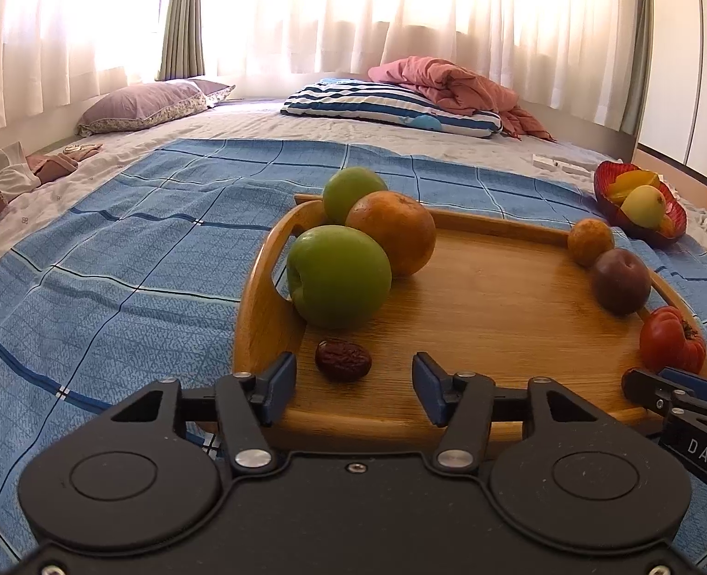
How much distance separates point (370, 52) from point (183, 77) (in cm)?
84.1

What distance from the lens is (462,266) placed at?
0.28 meters

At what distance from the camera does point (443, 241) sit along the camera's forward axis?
0.31 metres

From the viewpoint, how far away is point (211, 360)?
0.18 m

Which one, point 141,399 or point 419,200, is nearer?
point 141,399

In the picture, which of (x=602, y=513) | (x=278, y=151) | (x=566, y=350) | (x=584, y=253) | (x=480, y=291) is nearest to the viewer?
(x=602, y=513)

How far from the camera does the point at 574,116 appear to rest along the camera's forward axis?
50.96 inches

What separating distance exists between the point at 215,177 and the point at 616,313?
46.7cm

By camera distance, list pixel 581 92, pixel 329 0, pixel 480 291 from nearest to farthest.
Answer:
pixel 480 291, pixel 329 0, pixel 581 92

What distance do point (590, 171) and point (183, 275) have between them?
1.09 meters

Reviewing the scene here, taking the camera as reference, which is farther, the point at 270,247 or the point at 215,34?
the point at 215,34

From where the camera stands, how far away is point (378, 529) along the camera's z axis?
4.4 cm

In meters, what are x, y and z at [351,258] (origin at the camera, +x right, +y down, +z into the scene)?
(-0.001, -0.015, 0.180)

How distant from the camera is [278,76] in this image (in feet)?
4.38

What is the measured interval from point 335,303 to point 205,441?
96 millimetres

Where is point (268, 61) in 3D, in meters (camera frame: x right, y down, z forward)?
(-0.387, -1.017, 1.288)

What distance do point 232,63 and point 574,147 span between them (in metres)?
1.58

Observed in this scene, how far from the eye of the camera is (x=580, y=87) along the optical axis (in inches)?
47.18

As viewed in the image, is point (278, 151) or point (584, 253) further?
point (278, 151)

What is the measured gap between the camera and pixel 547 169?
72.8cm

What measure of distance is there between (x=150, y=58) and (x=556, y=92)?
186.6cm

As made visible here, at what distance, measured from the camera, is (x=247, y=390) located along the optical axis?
10.0cm

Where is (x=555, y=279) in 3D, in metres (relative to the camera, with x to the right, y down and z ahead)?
(0.181, -0.006, 0.273)
